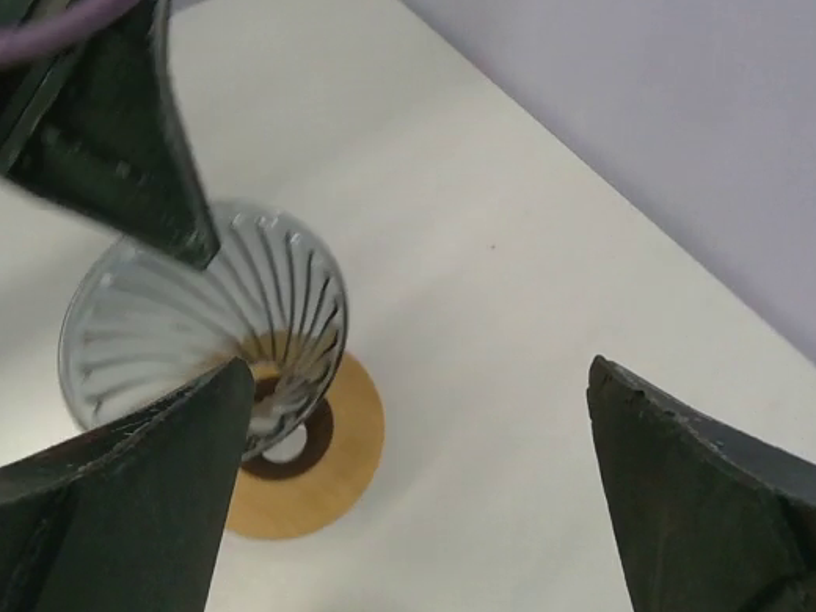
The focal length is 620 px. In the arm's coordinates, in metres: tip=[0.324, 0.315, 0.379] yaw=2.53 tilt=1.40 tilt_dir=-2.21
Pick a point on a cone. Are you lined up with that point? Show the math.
Cone: pixel (200, 319)
Going straight down, the gripper lands at: (343, 556)
Offset right in the picture: about -0.078 m
Offset up in the picture: about 0.065 m
Picture right, in the arm's axes = (cos(yaw), sin(yaw)) = (cos(2.53), sin(2.53)) = (-0.819, 0.574)
Picture up, in the arm's axes = (-sin(yaw), cos(yaw)) = (-0.574, -0.819)
Move = offset right * picture right + offset up * picture up = -0.078 * (-0.819, 0.574) + 0.065 * (-0.574, -0.819) = (0.027, -0.098) m
Target = tip + move = (0.324, 0.315) + (0.027, -0.098) = (0.351, 0.217) m
Length of the move = sqrt(0.027^2 + (-0.098)^2) = 0.102 m
Lined up (within 0.02 m)? 0.102 >= 0.02, so no
